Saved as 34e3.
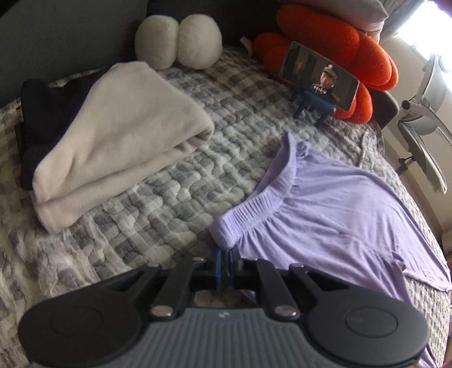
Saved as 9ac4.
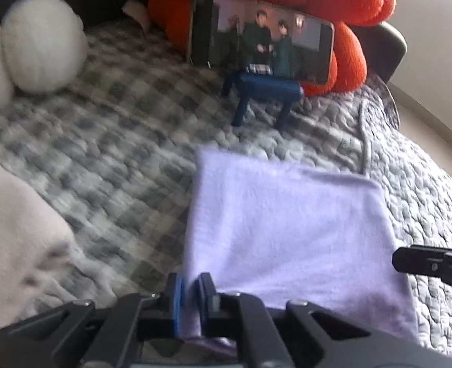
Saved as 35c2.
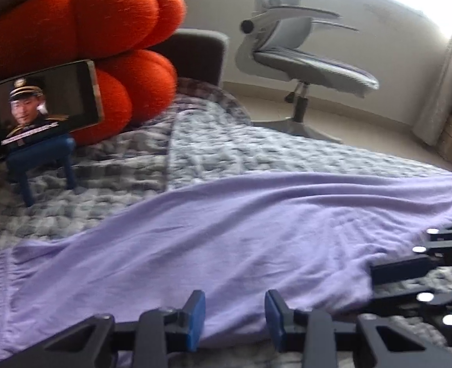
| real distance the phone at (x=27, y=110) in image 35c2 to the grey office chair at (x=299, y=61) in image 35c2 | 89.9 cm |
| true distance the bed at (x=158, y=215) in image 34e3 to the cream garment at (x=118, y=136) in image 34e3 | 7.9 cm |
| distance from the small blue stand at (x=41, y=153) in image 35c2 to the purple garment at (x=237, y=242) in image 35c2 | 20.6 cm |
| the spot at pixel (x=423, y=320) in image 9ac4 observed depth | 21.5 cm |
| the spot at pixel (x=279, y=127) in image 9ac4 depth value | 33.7 cm |
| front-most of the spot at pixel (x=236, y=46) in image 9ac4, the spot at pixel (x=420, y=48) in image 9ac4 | The spot at pixel (x=236, y=46) in image 9ac4 |
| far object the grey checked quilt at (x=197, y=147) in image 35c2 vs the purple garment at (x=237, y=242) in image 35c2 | The grey checked quilt |
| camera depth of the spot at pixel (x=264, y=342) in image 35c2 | 15.5 cm |
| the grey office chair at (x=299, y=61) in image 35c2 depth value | 93.7 cm |
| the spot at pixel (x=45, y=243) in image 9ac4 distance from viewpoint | 13.5 cm |
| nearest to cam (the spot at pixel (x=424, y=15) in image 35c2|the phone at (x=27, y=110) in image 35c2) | The phone at (x=27, y=110) in image 35c2 |
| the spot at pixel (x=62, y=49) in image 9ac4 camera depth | 25.2 cm |
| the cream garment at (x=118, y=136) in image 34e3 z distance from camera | 15.8 cm |
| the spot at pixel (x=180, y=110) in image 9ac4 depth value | 30.5 cm |
